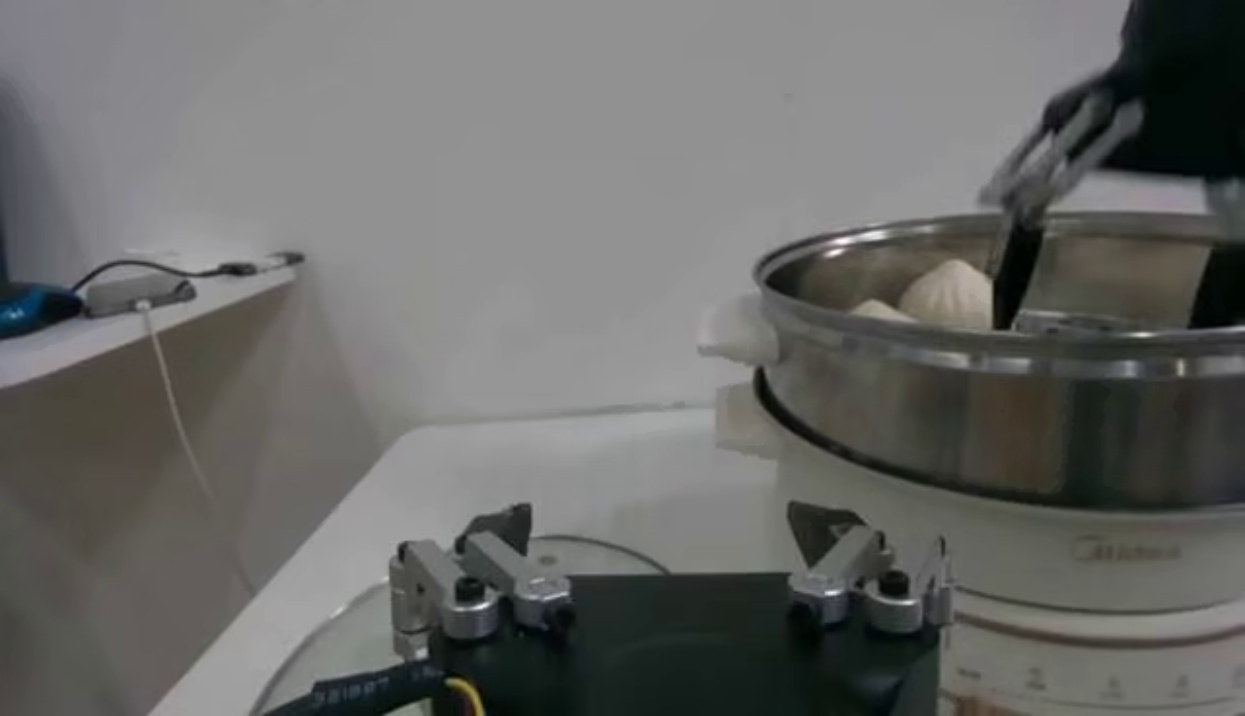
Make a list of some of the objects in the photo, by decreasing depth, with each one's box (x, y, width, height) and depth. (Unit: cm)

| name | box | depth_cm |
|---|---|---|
| blue black object | [0, 282, 84, 58] | 48.6 |
| white steamed bun | [899, 259, 93, 72] | 42.5 |
| white steamed bun | [850, 300, 64, 23] | 36.5 |
| white electric steamer pot | [700, 214, 545, 399] | 24.4 |

